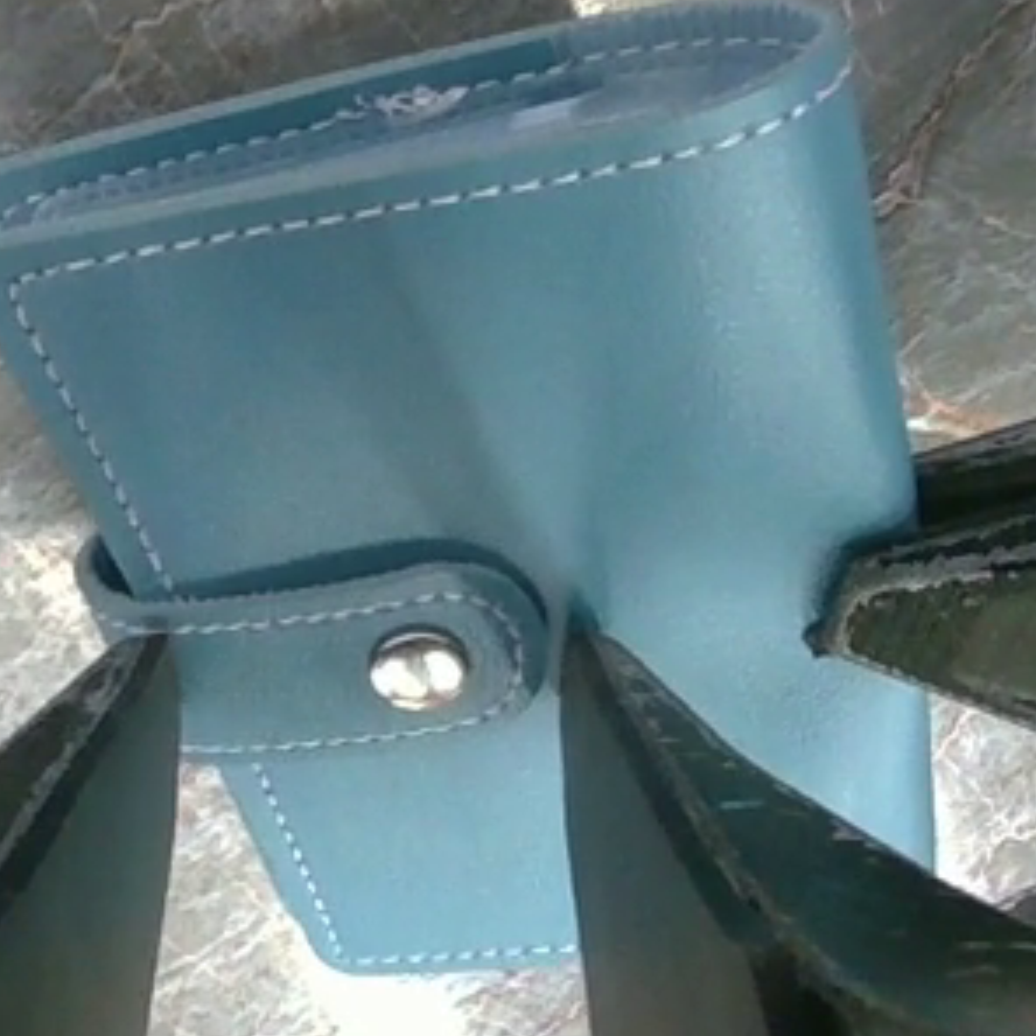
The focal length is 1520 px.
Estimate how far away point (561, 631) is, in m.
0.144
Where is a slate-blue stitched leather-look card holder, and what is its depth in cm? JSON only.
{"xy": [432, 309], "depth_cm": 12.5}
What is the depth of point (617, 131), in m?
0.114
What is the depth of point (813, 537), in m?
0.137
